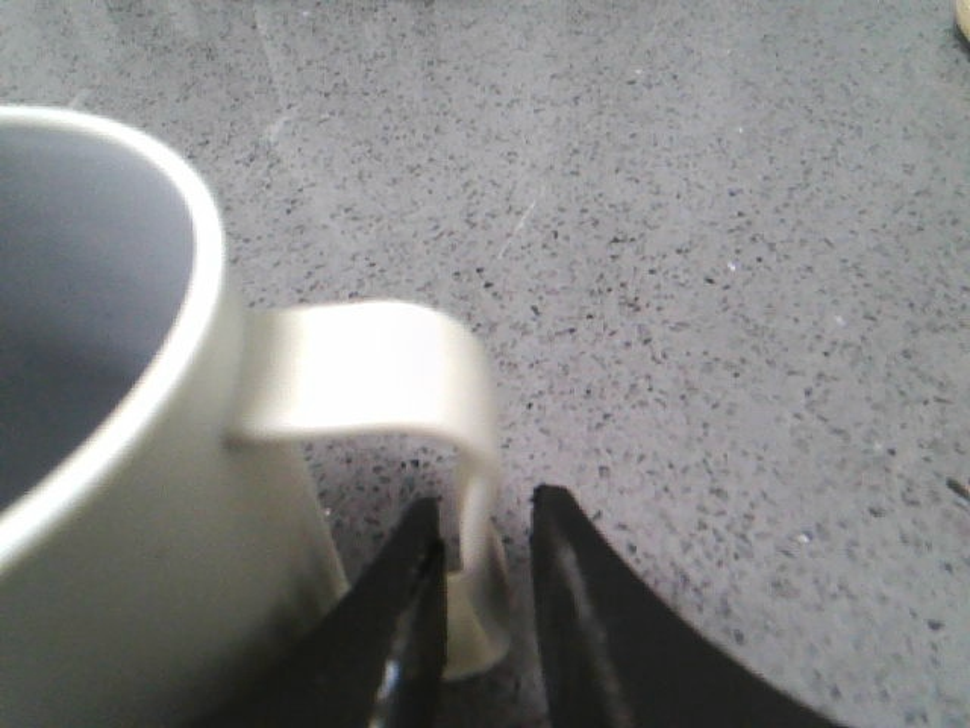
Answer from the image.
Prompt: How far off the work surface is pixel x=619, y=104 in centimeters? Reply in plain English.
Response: Its height is 0.0 cm.

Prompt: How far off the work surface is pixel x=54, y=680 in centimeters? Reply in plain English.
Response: It's 7.6 cm up.

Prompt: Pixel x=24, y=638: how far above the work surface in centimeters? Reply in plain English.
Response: It's 8.2 cm up.

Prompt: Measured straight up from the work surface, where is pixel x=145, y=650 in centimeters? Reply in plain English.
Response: It's 7.2 cm up.

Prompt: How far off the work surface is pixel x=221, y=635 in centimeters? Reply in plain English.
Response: Its height is 6.4 cm.

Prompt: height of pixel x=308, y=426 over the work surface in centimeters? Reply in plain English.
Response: Its height is 8.5 cm.

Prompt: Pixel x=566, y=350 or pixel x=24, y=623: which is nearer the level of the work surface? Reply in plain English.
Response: It's pixel x=566, y=350.

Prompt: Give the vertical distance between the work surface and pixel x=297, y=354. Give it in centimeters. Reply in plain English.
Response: It's 8.6 cm up.

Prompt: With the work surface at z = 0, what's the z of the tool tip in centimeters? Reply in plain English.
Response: The drop is 2.2 cm.

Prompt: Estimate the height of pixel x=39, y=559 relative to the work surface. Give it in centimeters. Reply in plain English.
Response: It's 8.8 cm up.

